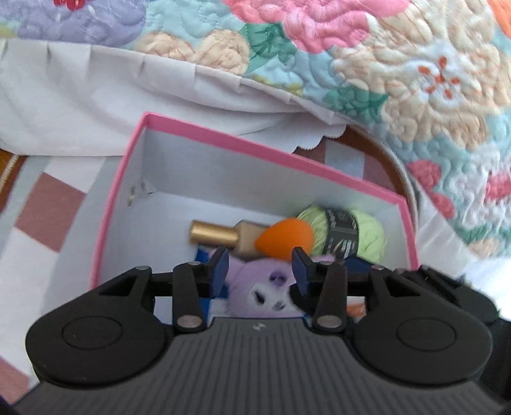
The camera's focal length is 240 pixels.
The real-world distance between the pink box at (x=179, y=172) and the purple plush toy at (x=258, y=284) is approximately 0.120 meters.
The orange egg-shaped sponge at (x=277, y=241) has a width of 0.036 meters.
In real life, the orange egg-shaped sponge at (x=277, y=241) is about 0.054 meters long.
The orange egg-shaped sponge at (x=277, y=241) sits 0.209 meters from the camera.
